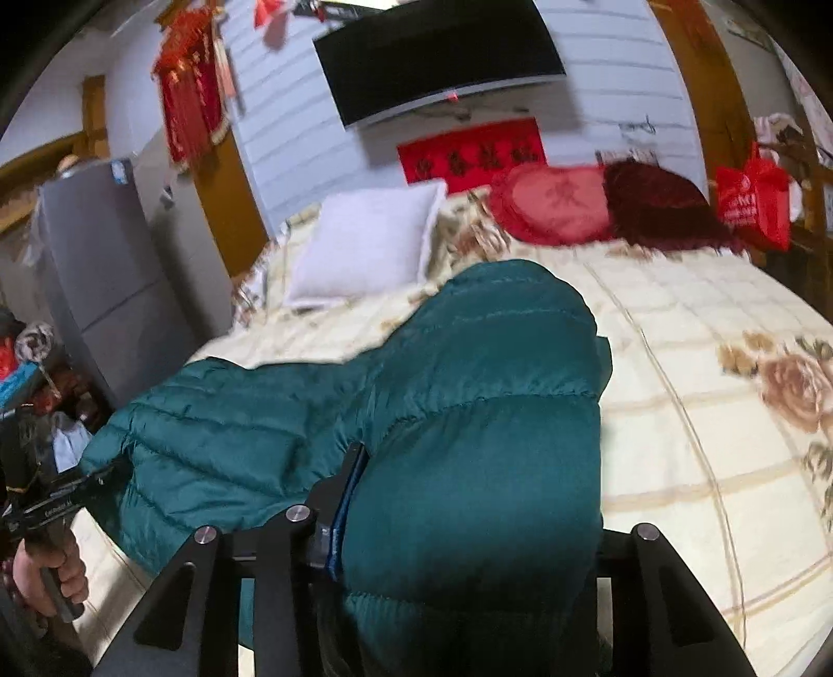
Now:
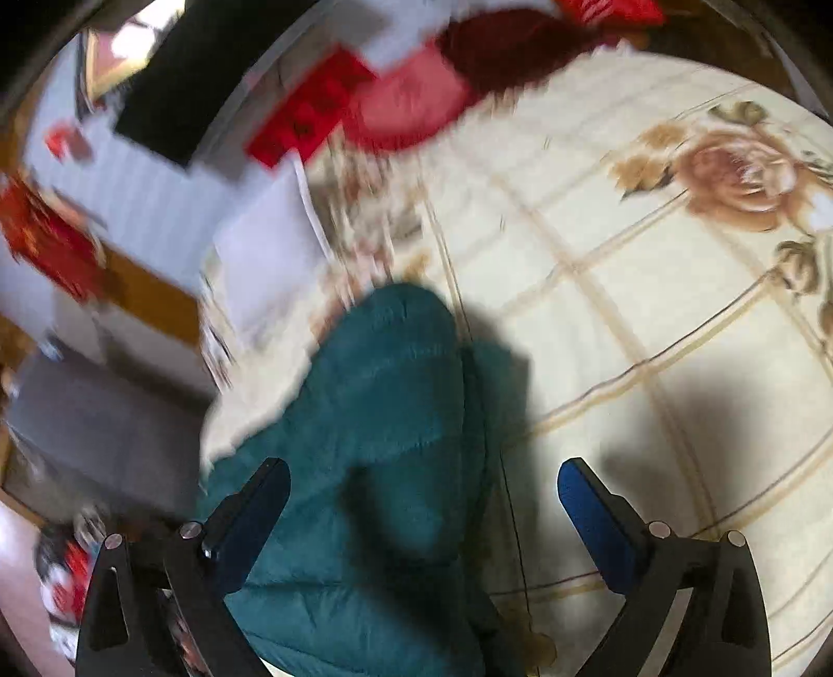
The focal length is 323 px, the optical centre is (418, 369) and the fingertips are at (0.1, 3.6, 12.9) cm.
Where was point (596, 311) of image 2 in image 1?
[687, 437]
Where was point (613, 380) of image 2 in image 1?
[693, 486]
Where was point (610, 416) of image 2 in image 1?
[688, 512]
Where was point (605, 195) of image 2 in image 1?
[709, 363]
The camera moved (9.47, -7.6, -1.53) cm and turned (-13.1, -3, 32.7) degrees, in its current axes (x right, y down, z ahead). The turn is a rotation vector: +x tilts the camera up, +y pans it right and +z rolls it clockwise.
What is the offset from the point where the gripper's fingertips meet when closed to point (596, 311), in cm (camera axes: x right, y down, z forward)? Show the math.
Same point in image 1: (687, 437)
Lens distortion: too large to triangulate
Depth ≈ 18.7 cm
Right of the camera ≈ 11.7 cm
Down from the camera ≈ -3.8 cm
From the fingertips = (right, down, depth) - fingertips = (11.7, -3.8, 18.7) - (0.1, 3.6, 12.9) = (11.6, -7.4, 5.8) cm
If I closed now, would that point be between the fingertips? no
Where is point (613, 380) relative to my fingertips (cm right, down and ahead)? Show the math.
Same point in image 1: (693, 486)
Lens distortion: too large to triangulate
Depth ≈ 16.2 cm
Right of the camera ≈ 11.2 cm
Down from the camera ≈ 0.6 cm
From the fingertips = (right, down, depth) - fingertips = (11.2, 0.6, 16.2) - (0.1, 3.6, 12.9) = (11.1, -3.0, 3.3) cm
If I closed now, would that point be between the fingertips? no
